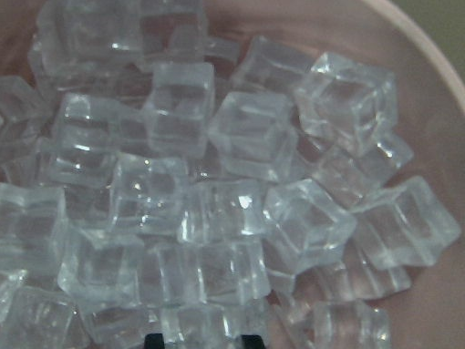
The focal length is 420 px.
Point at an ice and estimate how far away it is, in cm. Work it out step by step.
Location: (405, 226)
Edge pixels: (375, 191), (431, 265)
Size in pixels = sqrt((431 - 375)^2 + (265 - 191)^2) = 93 px
Real size: about 3.1 cm
Depth = focal length * real size / size in pixels = 420 * 3.1 / 93 = 14.0 cm
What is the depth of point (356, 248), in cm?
15.8
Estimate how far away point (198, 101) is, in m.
0.137
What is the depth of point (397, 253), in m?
0.150
